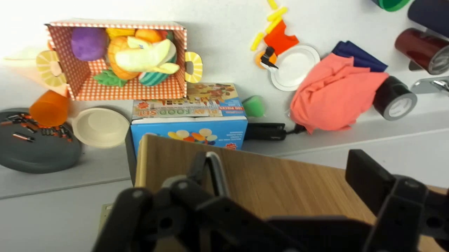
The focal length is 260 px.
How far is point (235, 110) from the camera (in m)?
0.656
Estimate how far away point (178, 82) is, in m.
0.669
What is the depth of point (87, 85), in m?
0.620
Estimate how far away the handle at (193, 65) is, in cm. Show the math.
Real size ≈ 7.3 cm
Edge pixels: (193, 52), (193, 83)
Apparent size = 83 - 52 = 31 px
Depth = focal length * real size / apparent size = 260 * 7.3 / 31 = 61.2 cm
